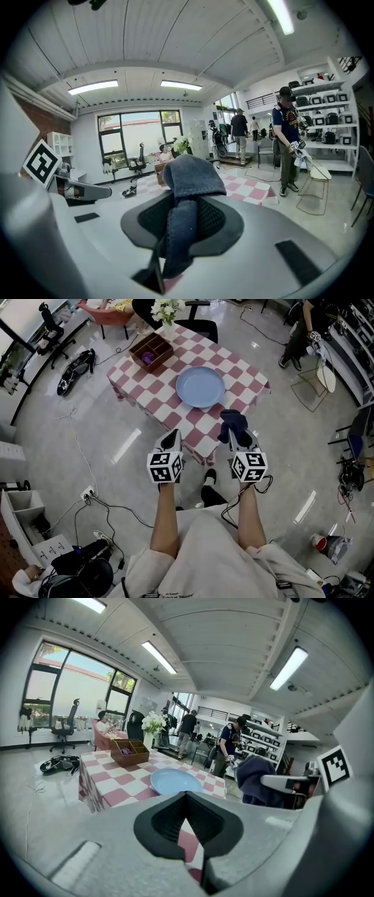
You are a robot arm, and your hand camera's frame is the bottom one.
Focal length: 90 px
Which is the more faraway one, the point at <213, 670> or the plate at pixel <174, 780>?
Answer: The point at <213, 670>.
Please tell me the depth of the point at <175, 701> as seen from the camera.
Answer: 497.8 centimetres.
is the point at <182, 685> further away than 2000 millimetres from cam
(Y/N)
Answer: Y.
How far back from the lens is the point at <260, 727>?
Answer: 229.0 centimetres.
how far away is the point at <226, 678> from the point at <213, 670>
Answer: 46.8 centimetres.
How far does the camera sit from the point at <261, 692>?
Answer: 206.1 centimetres.
